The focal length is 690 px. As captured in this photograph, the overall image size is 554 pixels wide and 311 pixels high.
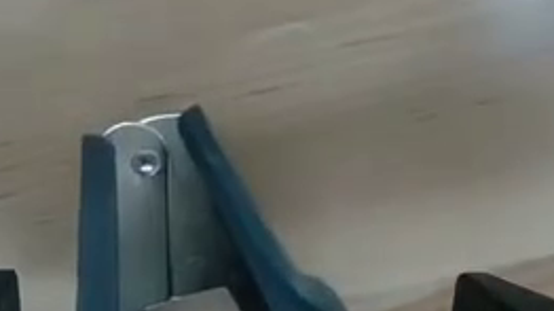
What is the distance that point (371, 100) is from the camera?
112 millimetres

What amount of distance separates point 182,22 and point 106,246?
3.6 centimetres

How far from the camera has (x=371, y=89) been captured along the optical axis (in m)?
0.112

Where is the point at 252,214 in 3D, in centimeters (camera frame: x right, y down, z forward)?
(-0.4, 0.9, 10.0)

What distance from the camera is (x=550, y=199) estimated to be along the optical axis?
0.398ft

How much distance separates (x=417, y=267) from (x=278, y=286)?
3.4 centimetres

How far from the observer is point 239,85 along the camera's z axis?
10.9cm

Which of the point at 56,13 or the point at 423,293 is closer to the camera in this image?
the point at 56,13

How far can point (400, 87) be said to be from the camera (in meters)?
0.112

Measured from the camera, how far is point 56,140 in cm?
10.8

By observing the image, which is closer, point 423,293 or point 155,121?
point 155,121

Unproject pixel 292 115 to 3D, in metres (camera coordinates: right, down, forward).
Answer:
(0.002, -0.006, 0.111)

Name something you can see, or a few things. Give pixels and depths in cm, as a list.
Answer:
- blue-handled staple remover [195, 238]: 9.9 cm

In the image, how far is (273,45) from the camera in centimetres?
10.7

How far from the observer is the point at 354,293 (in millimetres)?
122

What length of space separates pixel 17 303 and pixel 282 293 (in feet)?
0.140

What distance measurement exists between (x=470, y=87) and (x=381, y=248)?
0.098 feet
